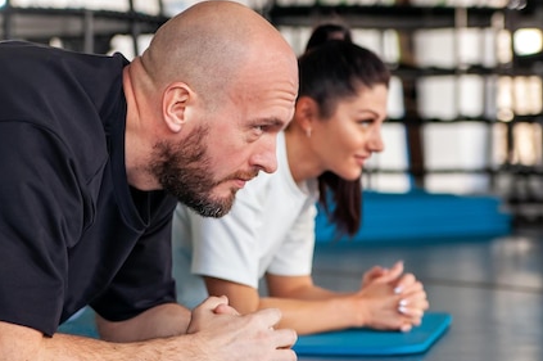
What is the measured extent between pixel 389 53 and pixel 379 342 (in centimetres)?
689

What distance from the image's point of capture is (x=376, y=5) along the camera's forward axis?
6.82 meters

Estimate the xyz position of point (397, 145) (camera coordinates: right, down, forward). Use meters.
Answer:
(1.09, -0.30, 9.56)

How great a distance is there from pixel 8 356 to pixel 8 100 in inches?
14.4

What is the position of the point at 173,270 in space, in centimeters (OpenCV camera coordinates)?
(-24, 22, 276)

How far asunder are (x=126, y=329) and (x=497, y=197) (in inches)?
196

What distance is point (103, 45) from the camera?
18.1ft

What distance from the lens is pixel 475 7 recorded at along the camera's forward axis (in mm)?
6878

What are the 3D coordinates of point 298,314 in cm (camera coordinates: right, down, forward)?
(6, 32, 266)

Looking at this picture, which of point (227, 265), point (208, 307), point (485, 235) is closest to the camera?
point (208, 307)

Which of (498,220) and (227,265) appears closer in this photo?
(227,265)

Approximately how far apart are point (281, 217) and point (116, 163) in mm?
961

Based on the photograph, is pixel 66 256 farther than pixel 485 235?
No

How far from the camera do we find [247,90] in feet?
5.72

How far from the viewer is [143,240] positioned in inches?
80.4

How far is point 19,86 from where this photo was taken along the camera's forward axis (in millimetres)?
1610

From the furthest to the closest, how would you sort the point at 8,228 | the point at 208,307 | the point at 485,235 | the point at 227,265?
the point at 485,235 > the point at 227,265 > the point at 208,307 > the point at 8,228

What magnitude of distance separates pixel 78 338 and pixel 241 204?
2.65ft

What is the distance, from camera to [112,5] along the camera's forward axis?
9494mm

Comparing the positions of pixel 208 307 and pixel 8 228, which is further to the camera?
pixel 208 307

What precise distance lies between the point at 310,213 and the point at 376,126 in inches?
12.4

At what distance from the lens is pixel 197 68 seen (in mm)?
1728

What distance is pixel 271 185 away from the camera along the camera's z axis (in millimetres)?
2614
